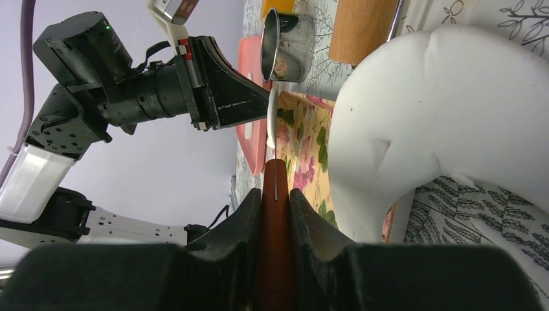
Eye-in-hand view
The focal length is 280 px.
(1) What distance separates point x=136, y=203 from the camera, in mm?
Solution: 890 mm
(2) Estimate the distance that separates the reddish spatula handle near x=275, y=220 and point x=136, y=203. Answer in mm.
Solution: 901 mm
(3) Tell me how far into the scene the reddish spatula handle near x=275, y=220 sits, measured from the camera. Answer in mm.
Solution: 117 mm
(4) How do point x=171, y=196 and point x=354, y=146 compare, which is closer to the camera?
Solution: point x=354, y=146
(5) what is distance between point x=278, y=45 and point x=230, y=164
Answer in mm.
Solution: 706 mm
